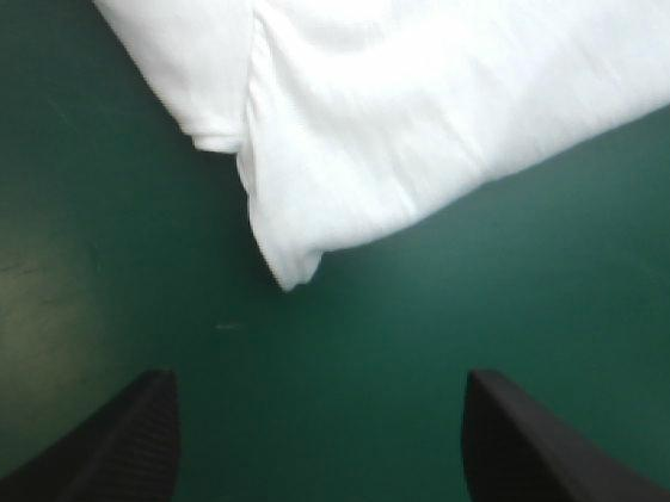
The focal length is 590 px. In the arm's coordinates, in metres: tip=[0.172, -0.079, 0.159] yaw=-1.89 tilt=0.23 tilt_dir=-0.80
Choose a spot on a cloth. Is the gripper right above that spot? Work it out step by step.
Cloth: pixel (363, 112)
Going straight down, the gripper lands at: (297, 309)
Gap right in the image ≈ 0.021 m
Gap up in the image ≈ 0.064 m
Image right, in the arm's axes = (cos(yaw), sin(yaw)) = (cos(-1.89), sin(-1.89)) = (-0.314, -0.949)
Image up, in the arm's axes = (-sin(yaw), cos(yaw)) = (0.949, -0.314)
Move = gap right * image right + gap up * image up = 0.021 * (-0.314, -0.949) + 0.064 * (0.949, -0.314) = (0.054, -0.040) m
Goal = tip + move = (0.172, -0.079) + (0.054, -0.040) = (0.226, -0.119) m
Length of the move = sqrt(0.054^2 + (-0.040)^2) = 0.067 m
Lined up (within 0.02 m)? 0.067 >= 0.02, so no
